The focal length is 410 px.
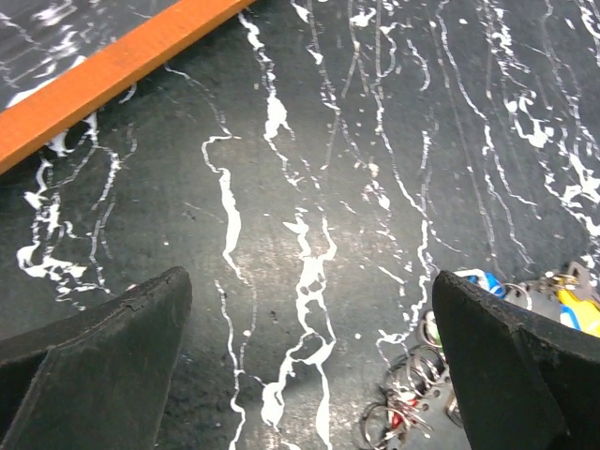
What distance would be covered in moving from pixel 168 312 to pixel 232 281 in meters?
0.092

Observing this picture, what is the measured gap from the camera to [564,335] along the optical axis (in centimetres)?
8.3

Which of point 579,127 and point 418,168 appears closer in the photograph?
point 418,168

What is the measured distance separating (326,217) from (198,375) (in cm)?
10.9

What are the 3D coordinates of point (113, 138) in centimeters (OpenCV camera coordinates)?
(-10.1, -4.7, 22.5)

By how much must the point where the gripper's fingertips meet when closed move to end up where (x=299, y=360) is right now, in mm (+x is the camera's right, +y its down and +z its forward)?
(-4, 53, 67)

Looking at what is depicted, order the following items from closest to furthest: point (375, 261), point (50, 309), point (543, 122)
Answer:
point (50, 309) → point (375, 261) → point (543, 122)

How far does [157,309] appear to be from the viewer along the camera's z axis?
0.119m

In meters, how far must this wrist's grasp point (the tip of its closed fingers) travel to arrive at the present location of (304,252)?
0.081

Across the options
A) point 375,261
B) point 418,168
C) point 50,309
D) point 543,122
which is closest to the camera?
point 50,309

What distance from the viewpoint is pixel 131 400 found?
0.103 metres

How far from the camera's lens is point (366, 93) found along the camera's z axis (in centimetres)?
26.4

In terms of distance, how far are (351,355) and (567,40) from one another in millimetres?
305

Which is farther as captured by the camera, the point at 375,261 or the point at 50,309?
the point at 375,261

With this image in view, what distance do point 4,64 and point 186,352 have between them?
0.592 feet

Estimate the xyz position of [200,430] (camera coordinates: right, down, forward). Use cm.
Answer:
(-4.9, 10.1, 19.9)

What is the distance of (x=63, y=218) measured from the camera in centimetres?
21.0

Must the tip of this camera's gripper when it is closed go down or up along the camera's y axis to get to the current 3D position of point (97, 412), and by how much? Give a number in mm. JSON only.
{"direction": "down", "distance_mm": 21}

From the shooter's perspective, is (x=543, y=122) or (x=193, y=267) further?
(x=543, y=122)

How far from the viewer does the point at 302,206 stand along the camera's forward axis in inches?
9.34

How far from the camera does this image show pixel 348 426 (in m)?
0.213

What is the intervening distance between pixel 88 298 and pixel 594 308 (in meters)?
0.307

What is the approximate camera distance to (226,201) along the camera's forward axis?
22.9 cm

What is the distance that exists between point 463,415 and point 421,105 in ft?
0.685

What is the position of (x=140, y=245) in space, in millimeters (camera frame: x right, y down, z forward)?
(-83, 11, 214)

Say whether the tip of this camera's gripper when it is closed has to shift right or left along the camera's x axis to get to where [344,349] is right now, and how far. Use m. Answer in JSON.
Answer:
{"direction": "right", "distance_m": 0.021}

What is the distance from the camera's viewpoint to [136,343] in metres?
0.105
